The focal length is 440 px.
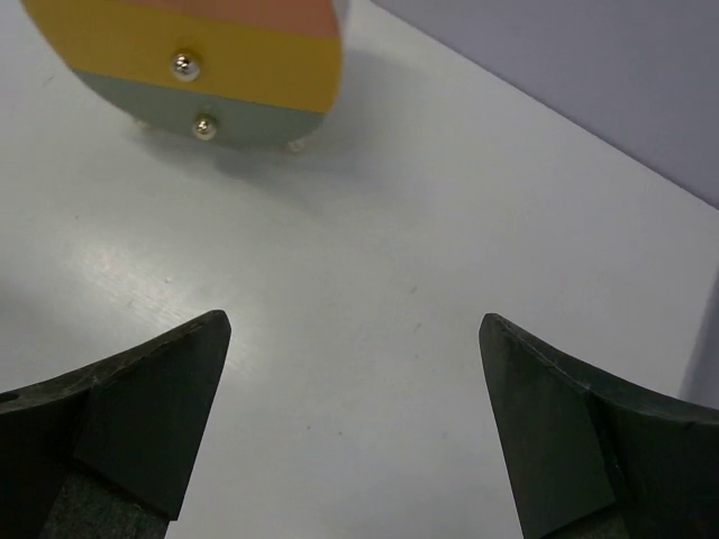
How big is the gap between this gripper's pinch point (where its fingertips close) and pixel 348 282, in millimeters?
284

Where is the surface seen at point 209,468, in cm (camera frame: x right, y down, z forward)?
(-13.4, 17.0, 36.7)

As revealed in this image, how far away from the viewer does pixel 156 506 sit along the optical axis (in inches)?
4.00

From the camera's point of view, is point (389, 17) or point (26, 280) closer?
point (26, 280)

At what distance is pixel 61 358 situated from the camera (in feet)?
1.235

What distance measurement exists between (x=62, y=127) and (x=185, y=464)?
0.457m

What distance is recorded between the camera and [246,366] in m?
0.396

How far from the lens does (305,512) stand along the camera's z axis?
1.205 feet

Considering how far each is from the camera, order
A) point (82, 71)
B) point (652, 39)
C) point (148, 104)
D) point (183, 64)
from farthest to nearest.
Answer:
point (652, 39)
point (148, 104)
point (82, 71)
point (183, 64)

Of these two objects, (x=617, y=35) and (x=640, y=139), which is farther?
(x=640, y=139)

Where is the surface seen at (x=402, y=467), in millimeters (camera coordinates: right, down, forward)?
(29, 178, 389)

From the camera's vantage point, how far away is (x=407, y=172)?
48.0 cm

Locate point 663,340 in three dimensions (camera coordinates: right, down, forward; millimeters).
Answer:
(311, 79, 462)

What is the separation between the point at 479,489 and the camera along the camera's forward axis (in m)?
0.392

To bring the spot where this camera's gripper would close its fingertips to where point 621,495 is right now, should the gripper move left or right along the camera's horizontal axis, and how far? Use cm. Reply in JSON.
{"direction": "right", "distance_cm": 4.4}

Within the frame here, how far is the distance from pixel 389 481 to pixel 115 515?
0.335 meters

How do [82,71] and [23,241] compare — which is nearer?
[82,71]

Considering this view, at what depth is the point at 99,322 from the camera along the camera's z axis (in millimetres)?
390

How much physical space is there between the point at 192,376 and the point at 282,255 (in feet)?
1.036

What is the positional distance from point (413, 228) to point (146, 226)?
0.264m

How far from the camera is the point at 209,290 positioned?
41.2cm

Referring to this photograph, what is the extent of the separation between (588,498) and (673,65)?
1.620 feet

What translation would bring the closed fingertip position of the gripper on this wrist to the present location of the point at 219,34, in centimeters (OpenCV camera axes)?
(-9.4, -17.3, 14.1)

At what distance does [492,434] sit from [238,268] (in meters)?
0.285

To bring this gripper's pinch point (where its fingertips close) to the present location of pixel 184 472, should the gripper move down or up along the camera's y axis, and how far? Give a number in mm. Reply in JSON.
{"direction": "down", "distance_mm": 36}

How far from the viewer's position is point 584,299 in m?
0.464

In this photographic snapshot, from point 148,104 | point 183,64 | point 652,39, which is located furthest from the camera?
point 652,39
